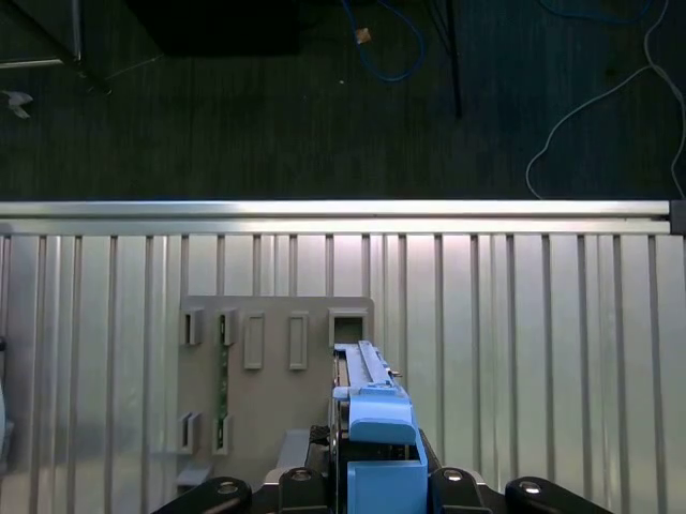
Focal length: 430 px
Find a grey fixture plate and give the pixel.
(273,375)

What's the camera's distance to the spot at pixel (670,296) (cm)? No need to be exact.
47

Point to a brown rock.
No brown rock visible.

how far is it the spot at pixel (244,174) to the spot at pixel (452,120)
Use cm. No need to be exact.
66

